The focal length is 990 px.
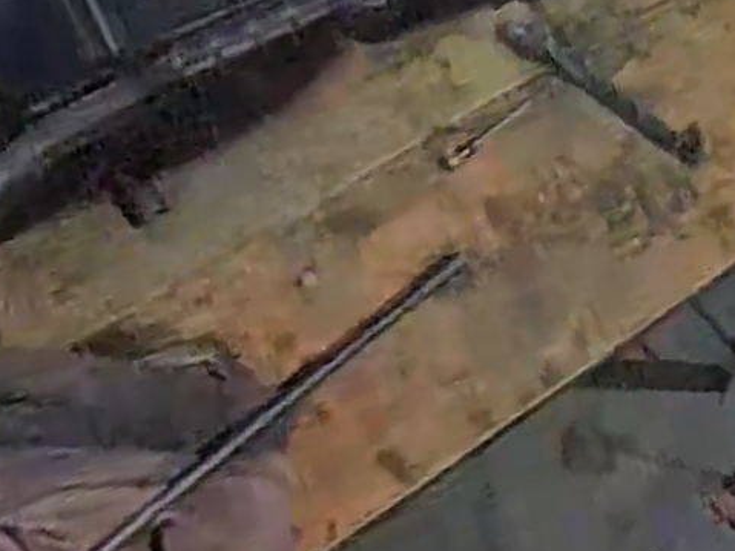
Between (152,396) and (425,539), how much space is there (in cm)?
18.2

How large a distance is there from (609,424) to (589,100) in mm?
221

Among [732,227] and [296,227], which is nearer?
[732,227]

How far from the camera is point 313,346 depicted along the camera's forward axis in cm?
64.0

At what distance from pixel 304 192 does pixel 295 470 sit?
0.585ft

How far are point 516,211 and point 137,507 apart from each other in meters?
0.28

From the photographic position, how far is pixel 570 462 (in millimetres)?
579

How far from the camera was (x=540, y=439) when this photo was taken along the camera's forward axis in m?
0.58

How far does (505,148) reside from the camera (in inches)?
25.92

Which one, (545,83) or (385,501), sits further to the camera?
(545,83)

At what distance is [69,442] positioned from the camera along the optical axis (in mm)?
620

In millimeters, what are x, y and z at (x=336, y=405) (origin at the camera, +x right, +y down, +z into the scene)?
(-15, 76, 620)

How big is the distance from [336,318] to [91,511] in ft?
0.55

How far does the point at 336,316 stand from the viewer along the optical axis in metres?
0.64

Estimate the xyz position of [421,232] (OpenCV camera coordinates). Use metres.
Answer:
(0.036, -0.028, 0.654)

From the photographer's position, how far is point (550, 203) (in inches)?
25.36

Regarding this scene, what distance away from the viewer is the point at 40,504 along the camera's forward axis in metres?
0.60

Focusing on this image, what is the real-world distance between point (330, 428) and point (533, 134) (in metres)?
0.23

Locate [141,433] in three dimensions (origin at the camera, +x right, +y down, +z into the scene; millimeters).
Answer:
(-124, 88, 624)

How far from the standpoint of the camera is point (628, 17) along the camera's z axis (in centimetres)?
65.6
